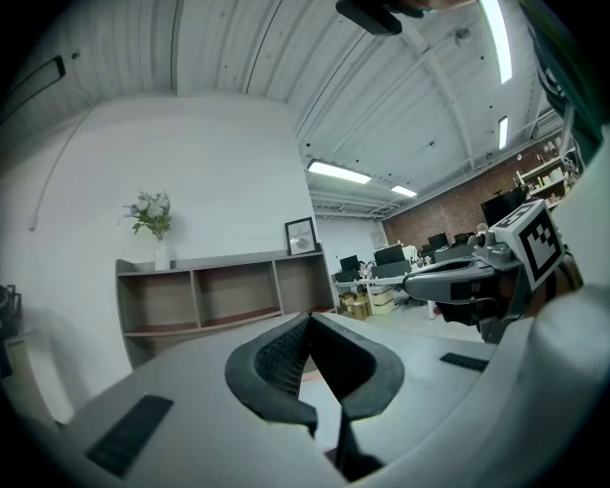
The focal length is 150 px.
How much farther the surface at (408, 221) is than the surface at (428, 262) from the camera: 2.06 m.
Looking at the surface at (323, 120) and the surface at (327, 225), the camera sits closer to the surface at (323, 120).
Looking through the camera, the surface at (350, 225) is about 4.41 m away.
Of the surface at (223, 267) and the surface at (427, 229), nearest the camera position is the surface at (223, 267).
